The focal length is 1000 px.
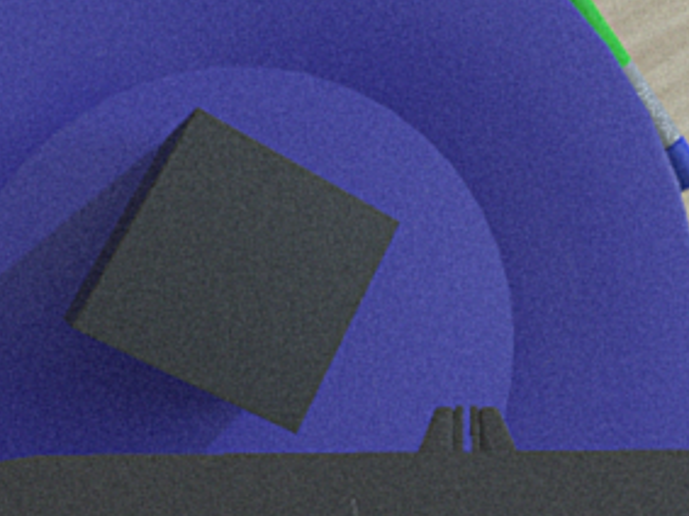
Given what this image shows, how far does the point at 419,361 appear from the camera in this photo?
23.2cm

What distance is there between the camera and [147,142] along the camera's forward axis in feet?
0.704

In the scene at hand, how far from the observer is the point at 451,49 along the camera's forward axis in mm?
229

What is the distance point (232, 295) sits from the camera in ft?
0.578

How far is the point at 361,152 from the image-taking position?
229 mm

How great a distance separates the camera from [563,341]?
9.38 inches

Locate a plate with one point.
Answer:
(295, 37)

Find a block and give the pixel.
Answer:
[234,271]

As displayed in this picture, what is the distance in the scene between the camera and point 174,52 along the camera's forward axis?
215mm

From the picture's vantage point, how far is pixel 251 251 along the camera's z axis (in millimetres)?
177
